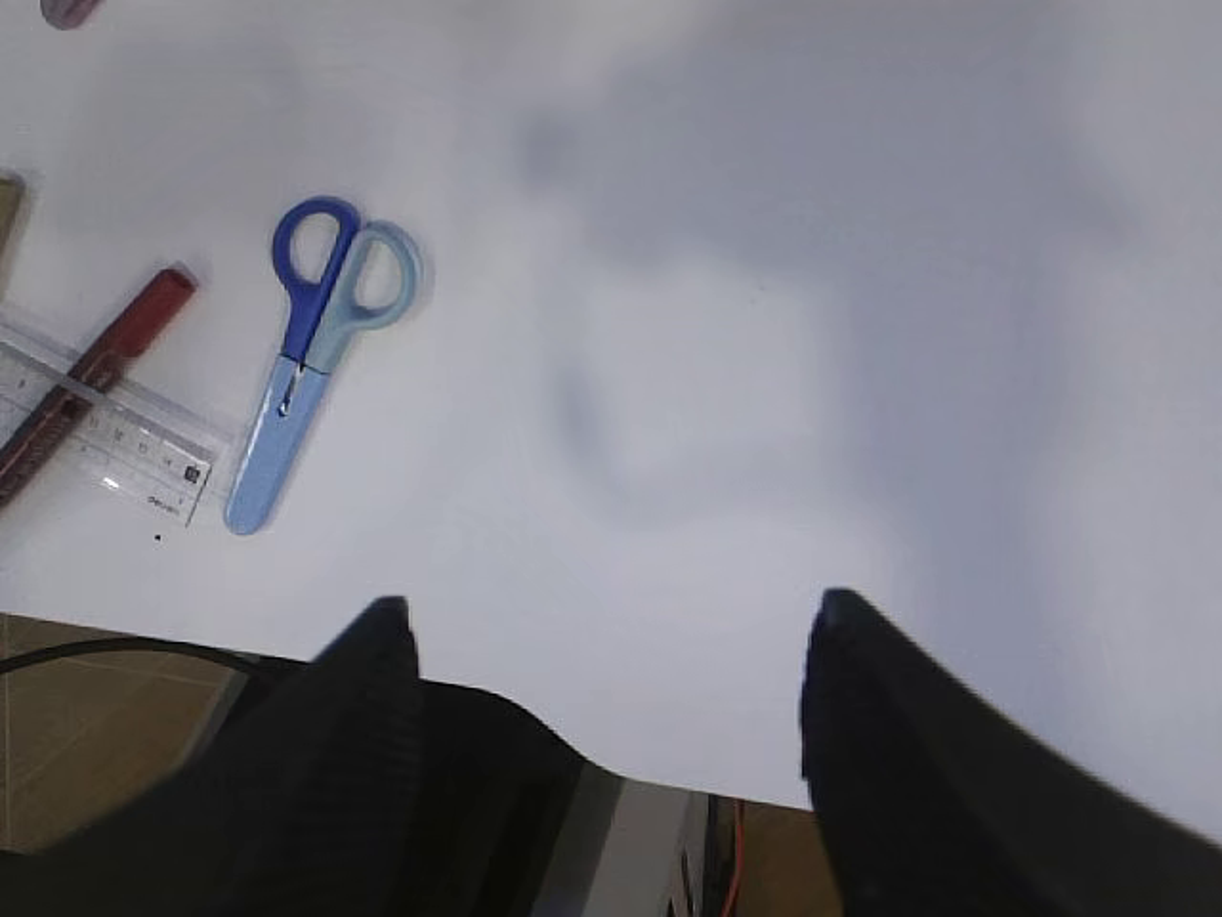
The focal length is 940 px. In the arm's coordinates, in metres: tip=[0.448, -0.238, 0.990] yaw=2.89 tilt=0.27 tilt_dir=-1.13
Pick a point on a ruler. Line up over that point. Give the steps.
Ruler: pixel (128, 449)
Going straight down, the gripper lands at: (698, 374)
Offset right in the picture ≈ -0.203 m
Offset up in the picture ≈ -0.031 m
Picture right, in the arm's axes = (cos(yaw), sin(yaw)) = (cos(2.89), sin(2.89)) = (-0.969, 0.249)
Picture up, in the arm's axes = (-sin(yaw), cos(yaw)) = (-0.249, -0.969)
Move = offset right × picture right + offset up × picture up = -0.203 × (-0.969, 0.249) + (-0.031) × (-0.249, -0.969) = (0.204, -0.021) m
Goal = tip + move = (0.448, -0.238) + (0.204, -0.021) = (0.652, -0.259) m
Distance to move = √(0.204² + (-0.021)²) = 0.205 m
Lined up to begin with (within 0.02 m)? 0.205 ≥ 0.02, so no
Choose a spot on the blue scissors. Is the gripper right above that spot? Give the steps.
Blue scissors: pixel (325, 310)
Going straight down, the gripper lands at: (698, 374)
Offset right in the picture ≈ -0.126 m
Offset up in the picture ≈ 0.019 m
Picture right, in the arm's axes = (cos(yaw), sin(yaw)) = (cos(2.89), sin(2.89)) = (-0.969, 0.249)
Picture up, in the arm's axes = (-sin(yaw), cos(yaw)) = (-0.249, -0.969)
Move = offset right × picture right + offset up × picture up = -0.126 × (-0.969, 0.249) + 0.019 × (-0.249, -0.969) = (0.117, -0.050) m
Goal = tip + move = (0.448, -0.238) + (0.117, -0.050) = (0.565, -0.288) m
Distance to move = √(0.117² + (-0.050)²) = 0.127 m
Lined up (within 0.02 m)? 0.127 ≥ 0.02, so no
